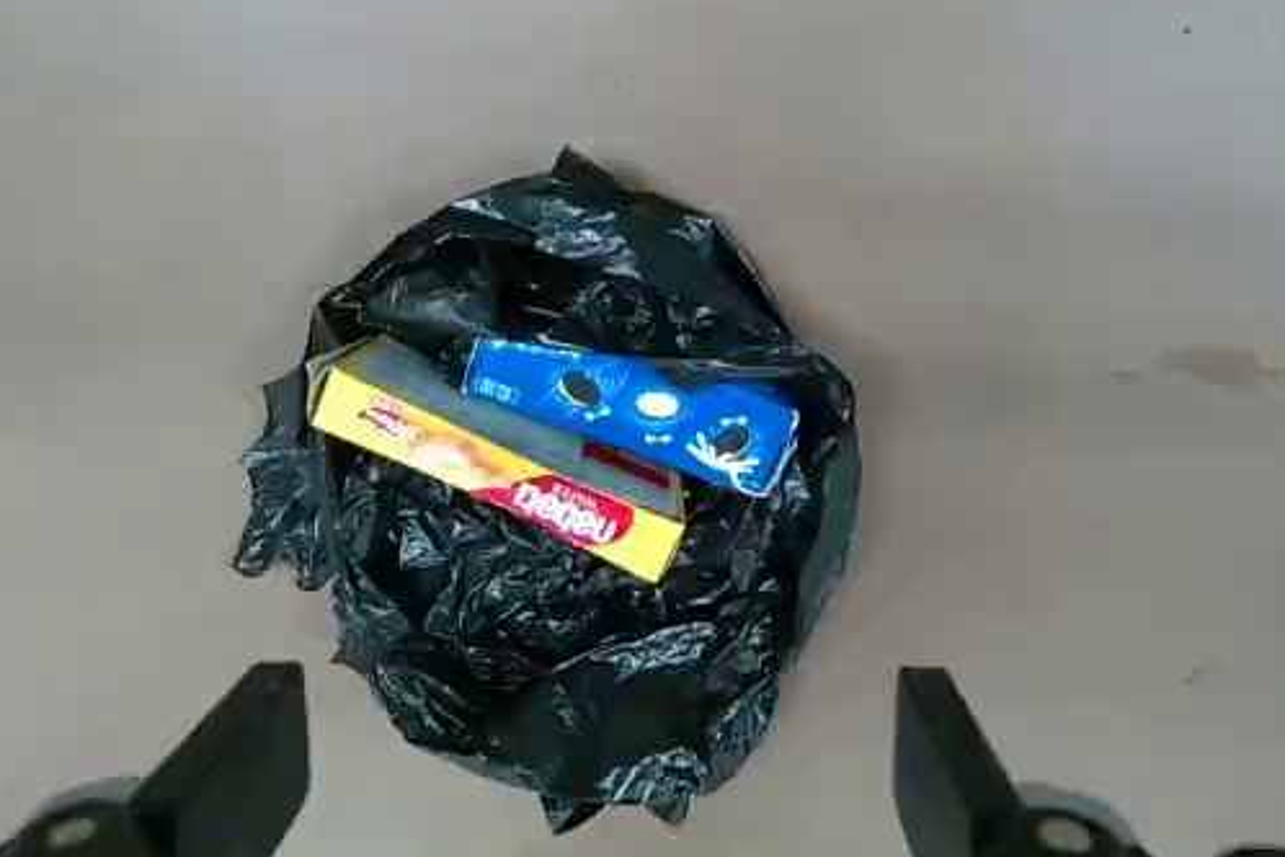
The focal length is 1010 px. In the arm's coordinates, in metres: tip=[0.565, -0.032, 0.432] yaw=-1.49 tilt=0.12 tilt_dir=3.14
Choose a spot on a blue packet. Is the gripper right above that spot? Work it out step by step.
Blue packet: at (726, 432)
Spot straight below the gripper: (661, 290)
Offset right in the image ~ 0.034 m
Offset up in the image ~ -0.081 m
Image right, in the arm's axes = (cos(yaw), sin(yaw)) = (cos(-1.49), sin(-1.49)) = (0.081, -0.997)
Image up, in the arm's axes = (-sin(yaw), cos(yaw)) = (0.997, 0.081)
Move = offset right * image right + offset up * image up = 0.034 * (0.081, -0.997) + (-0.081) * (0.997, 0.081) = (-0.078, -0.040) m
Target = tip + move = (0.565, -0.032) + (-0.078, -0.040) = (0.487, -0.072) m
Distance to move = sqrt((-0.078)**2 + (-0.040)**2) = 0.088 m
Lined up (within 0.02 m)? 0.088 >= 0.02, so no
